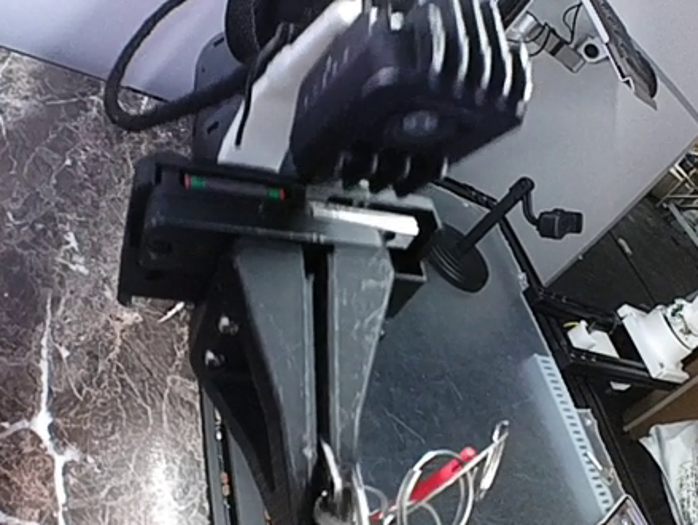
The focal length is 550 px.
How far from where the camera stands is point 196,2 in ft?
1.918

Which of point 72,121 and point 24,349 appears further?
point 72,121

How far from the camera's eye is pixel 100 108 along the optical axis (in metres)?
0.523

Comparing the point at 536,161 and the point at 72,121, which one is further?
the point at 536,161

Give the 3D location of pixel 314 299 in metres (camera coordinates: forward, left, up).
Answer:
(0.153, 0.010, -0.010)

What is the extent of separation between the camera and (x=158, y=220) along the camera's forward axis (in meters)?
0.134

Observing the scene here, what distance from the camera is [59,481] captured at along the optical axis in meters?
0.276

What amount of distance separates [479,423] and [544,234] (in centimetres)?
22.9

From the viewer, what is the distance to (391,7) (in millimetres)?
97

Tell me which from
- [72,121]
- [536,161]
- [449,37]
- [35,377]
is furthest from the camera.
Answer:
[536,161]

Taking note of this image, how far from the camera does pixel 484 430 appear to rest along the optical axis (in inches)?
20.78

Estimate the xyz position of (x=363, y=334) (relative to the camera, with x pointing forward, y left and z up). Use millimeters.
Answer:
(148, -4, -20)

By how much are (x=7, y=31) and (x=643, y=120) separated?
1247 millimetres

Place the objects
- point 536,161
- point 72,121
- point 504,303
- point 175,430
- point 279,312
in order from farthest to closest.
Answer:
1. point 536,161
2. point 504,303
3. point 72,121
4. point 175,430
5. point 279,312

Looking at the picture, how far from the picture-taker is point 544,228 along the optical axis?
60.3 centimetres

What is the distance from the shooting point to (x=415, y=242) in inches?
7.27

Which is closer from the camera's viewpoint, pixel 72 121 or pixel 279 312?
pixel 279 312

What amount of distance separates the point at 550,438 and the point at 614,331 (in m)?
0.391

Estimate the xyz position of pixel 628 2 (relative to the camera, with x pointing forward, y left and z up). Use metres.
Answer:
(0.887, -0.544, 0.507)

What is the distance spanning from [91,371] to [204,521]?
125mm

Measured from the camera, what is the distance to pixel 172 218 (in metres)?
0.135

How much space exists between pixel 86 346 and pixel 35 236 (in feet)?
0.340

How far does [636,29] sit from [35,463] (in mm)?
1179
